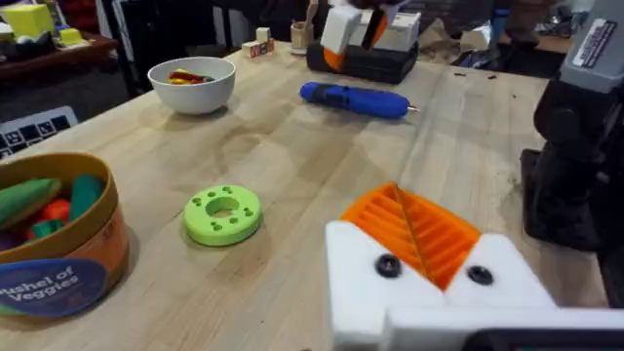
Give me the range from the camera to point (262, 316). 0.318 metres.
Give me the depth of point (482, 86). 0.787 metres.
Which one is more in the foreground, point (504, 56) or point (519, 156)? Point (519, 156).
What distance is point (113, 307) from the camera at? 0.323 metres.
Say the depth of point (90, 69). 3.583 metres.
